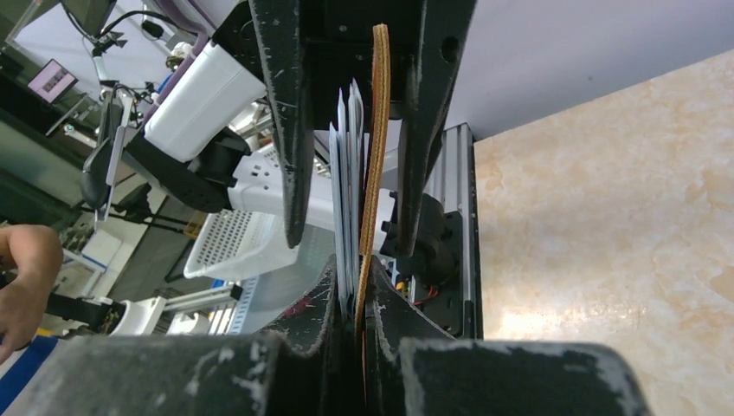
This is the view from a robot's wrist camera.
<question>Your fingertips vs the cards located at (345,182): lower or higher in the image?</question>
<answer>lower</answer>
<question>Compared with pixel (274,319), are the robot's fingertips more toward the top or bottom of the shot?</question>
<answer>top</answer>
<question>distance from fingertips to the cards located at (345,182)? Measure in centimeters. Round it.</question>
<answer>5</answer>
